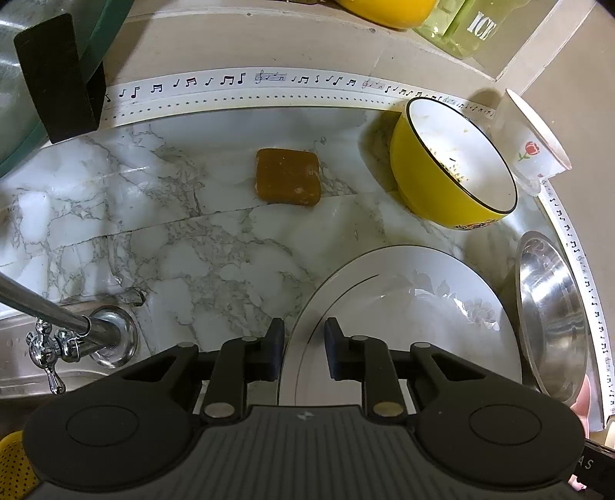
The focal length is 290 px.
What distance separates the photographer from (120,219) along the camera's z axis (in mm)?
175

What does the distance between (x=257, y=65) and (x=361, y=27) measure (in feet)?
0.273

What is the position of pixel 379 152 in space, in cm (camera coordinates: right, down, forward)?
(7.7, -10.6, 27.5)

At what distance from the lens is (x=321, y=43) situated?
166mm

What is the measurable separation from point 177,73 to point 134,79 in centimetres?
2.9

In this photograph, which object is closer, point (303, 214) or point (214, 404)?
point (214, 404)

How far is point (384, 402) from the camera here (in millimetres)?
62

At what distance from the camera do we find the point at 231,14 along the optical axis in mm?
125

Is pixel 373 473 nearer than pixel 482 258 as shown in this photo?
Yes

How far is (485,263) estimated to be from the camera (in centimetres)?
26.4

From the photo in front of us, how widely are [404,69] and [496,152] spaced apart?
0.418 feet

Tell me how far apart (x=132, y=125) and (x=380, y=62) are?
7.84 inches

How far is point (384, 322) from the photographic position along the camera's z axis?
186 mm

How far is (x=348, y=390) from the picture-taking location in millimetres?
155

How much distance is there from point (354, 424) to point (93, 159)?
0.224 m

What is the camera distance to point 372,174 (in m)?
0.262

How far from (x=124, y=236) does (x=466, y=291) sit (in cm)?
25.7

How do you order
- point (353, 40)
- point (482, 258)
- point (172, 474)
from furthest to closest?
point (482, 258), point (353, 40), point (172, 474)

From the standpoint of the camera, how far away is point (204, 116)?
180mm

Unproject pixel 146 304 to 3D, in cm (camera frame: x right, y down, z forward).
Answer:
(-9.9, 3.0, 16.1)

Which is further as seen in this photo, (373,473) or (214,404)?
(214,404)

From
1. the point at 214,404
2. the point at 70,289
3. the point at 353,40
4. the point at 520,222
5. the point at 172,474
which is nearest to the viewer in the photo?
the point at 172,474

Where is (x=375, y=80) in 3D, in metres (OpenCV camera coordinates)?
(0.062, -0.154, 0.214)
